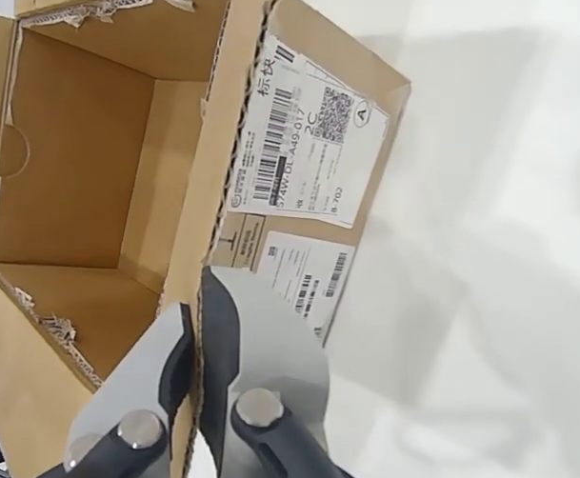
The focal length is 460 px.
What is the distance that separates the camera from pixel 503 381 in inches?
10.68

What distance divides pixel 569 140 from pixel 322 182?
13.0 cm

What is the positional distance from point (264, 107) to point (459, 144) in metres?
0.138

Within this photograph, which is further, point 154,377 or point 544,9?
point 544,9

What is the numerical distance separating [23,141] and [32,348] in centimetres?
21.4

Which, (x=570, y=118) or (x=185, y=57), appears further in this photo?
(x=185, y=57)

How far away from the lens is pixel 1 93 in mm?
394

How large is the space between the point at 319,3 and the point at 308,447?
375mm

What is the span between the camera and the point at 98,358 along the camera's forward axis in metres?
0.298

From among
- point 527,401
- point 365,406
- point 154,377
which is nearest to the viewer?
point 154,377

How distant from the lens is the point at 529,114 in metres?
0.277

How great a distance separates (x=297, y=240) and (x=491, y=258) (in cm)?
11.2

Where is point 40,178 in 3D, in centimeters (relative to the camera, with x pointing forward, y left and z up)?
(43.4, 25.1, 5.9)

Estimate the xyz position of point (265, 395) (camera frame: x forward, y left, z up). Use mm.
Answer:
(83, 5, -30)

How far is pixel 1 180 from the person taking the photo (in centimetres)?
41.1

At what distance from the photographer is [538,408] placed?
25.9 cm

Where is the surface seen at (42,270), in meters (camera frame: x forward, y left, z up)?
(0.434, 0.252, -0.035)

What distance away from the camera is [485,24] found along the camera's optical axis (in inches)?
11.73

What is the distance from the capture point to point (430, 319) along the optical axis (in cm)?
30.1

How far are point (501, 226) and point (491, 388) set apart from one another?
94 mm

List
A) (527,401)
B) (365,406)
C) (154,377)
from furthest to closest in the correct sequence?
1. (365,406)
2. (527,401)
3. (154,377)

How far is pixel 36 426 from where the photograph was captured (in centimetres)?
29.5

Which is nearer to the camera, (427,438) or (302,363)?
(302,363)
